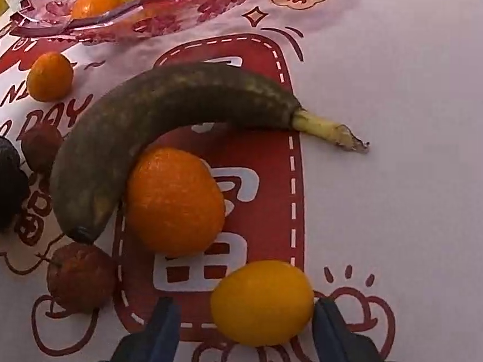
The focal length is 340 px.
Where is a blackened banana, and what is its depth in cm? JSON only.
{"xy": [166, 121], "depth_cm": 13.9}
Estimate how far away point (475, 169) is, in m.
0.149
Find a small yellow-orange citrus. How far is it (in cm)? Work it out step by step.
Location: (262, 302)
Edge pixels: (209, 309), (314, 298)
Apparent span = sqrt((314 - 209)^2 + (309 - 298)^2) = 106 px
Real span ≈ 3.7 cm
Depth = focal length * real span / apparent span = 340 * 3.7 / 106 = 11.9 cm
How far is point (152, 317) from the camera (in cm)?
9.9
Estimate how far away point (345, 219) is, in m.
0.149
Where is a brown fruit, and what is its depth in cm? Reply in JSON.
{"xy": [79, 277], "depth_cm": 13.0}
